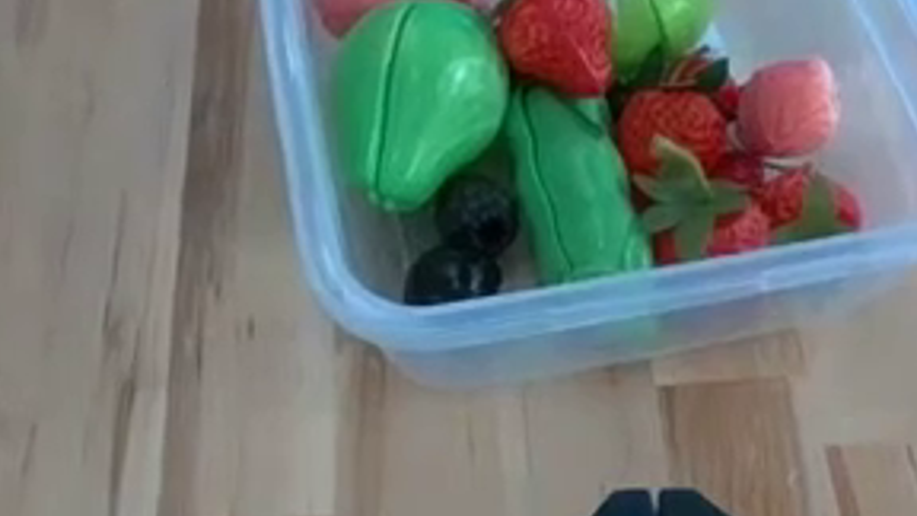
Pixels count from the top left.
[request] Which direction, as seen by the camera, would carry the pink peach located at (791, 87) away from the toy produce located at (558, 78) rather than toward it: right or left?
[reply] right
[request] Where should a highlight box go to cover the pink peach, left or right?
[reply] right
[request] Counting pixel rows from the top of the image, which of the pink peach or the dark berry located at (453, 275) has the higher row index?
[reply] the dark berry
